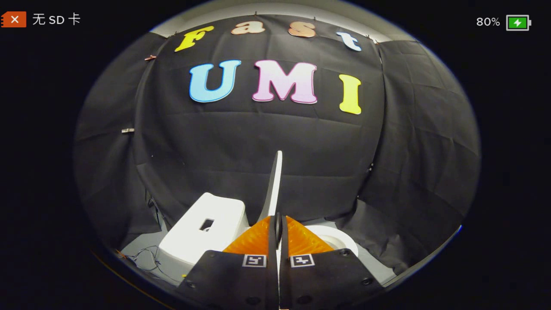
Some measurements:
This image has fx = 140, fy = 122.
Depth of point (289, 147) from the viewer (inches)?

Approximately 32.9 inches

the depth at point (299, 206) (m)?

Approximately 1.021 meters

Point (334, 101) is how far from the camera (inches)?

Approximately 29.2 inches

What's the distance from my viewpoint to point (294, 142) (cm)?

Approximately 82.5 centimeters

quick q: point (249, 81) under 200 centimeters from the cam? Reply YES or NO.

YES

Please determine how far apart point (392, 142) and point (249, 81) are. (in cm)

Approximately 104.2 centimeters

